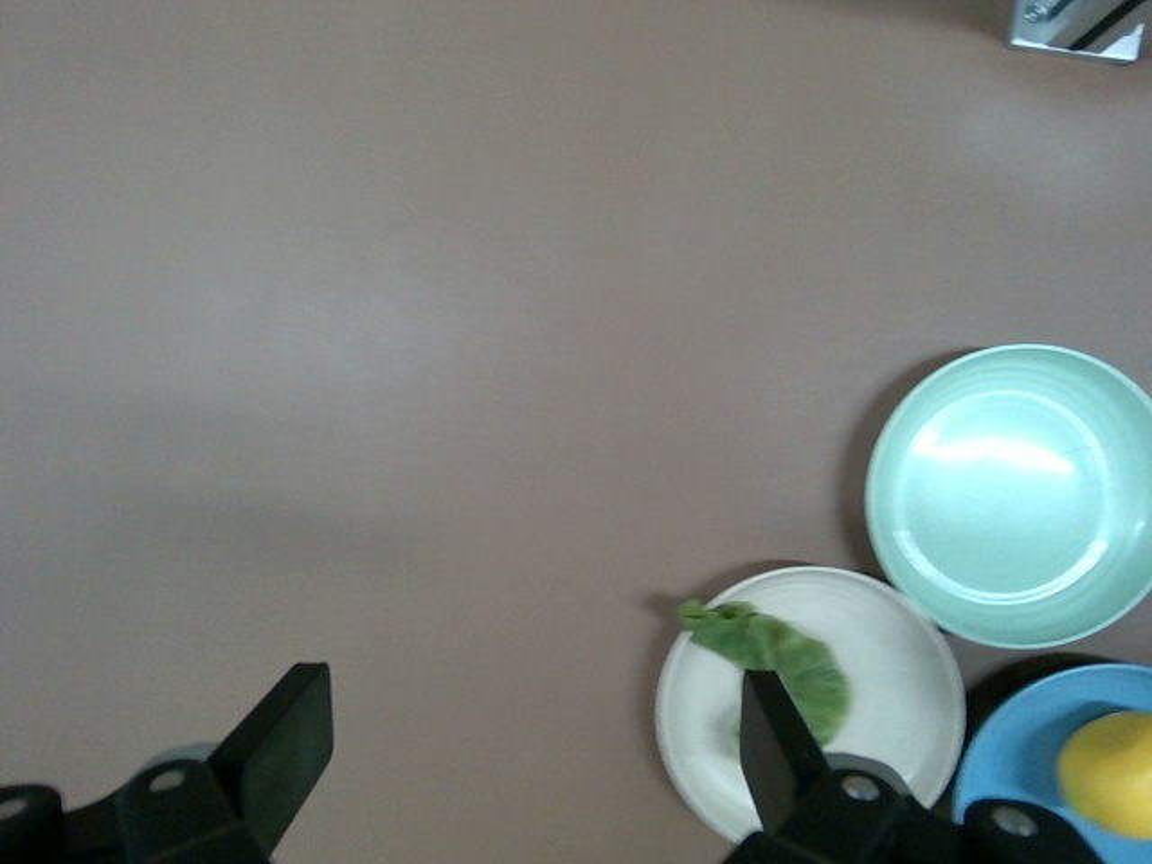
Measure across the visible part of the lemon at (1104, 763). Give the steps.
True size ≈ 6.4 cm
Edges: (1104, 717), (1104, 828)
Size in the image = 828 − 717 = 111 px
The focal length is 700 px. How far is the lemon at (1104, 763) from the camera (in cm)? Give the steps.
Depth = focal length × true size ÷ size in the image = 700 × 6.4 ÷ 111 = 40.4 cm
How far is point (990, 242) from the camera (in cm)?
46.9
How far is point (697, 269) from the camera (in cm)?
48.0
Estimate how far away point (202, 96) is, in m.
0.49
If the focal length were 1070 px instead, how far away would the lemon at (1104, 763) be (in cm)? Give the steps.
Depth = focal length × true size ÷ size in the image = 1070 × 6.4 ÷ 111 = 61.7 cm
